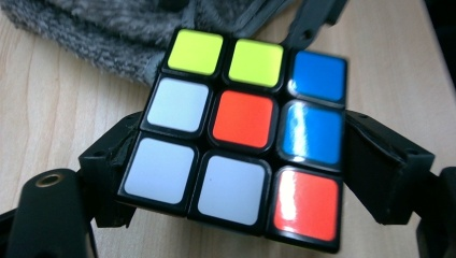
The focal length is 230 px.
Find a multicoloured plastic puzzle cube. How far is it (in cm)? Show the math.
Pixel: (234, 167)
Opposite edges: (143, 113), (342, 156)
Span in the image = √((342 − 143)² + (156 − 113)²) = 204 px
Real span ≈ 5.1 cm
Depth = focal length × real span / span in the image = 230 × 5.1 / 204 = 5.8 cm
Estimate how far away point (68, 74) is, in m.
0.133
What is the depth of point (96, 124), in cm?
12.3
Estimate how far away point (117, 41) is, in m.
0.108
